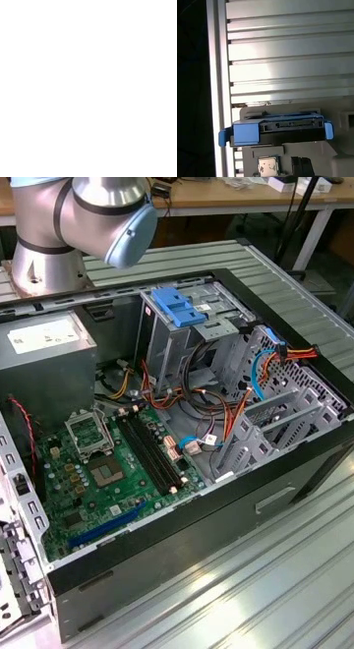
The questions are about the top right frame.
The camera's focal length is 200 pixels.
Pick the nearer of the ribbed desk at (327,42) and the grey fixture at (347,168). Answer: grey fixture
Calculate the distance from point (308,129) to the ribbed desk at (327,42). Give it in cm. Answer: 21.1
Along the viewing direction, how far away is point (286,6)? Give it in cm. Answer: 36.9
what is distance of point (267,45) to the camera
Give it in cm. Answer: 37.0
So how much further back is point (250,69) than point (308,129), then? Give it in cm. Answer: 17.1
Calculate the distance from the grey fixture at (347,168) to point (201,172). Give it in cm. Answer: 119.5
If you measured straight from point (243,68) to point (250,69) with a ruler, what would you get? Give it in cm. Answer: 1.2
